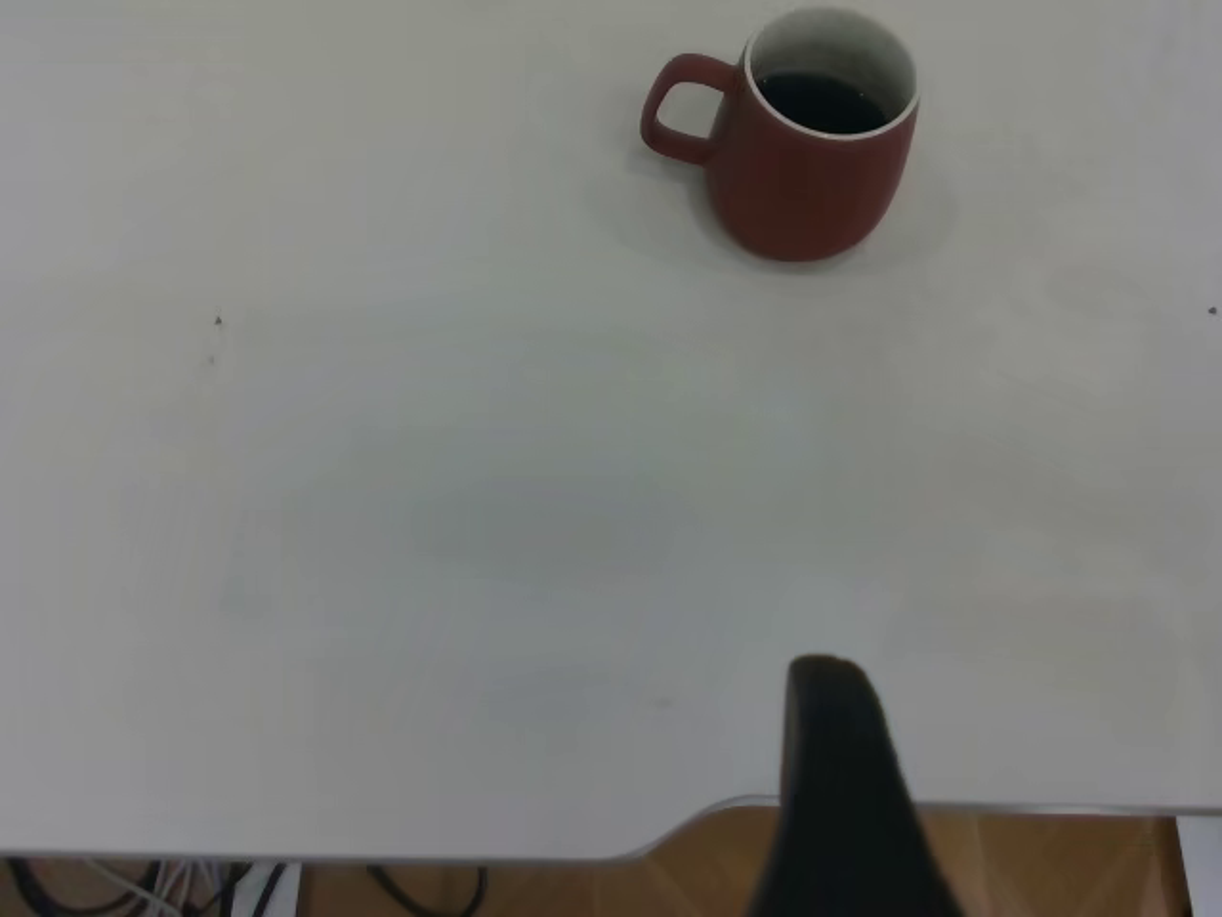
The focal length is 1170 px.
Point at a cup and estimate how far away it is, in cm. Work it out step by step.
Pixel: (810, 170)
Opposite edges: (709, 202), (893, 35)
Apparent span = sqrt((893 - 709)^2 + (202 - 35)^2) = 248 px
Physical span: about 11.3 cm
Distance = focal length * physical span / apparent span = 1170 * 11.3 / 248 = 53.3 cm
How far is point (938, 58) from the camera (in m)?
0.657
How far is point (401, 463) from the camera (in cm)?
53.0
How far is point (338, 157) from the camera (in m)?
0.601
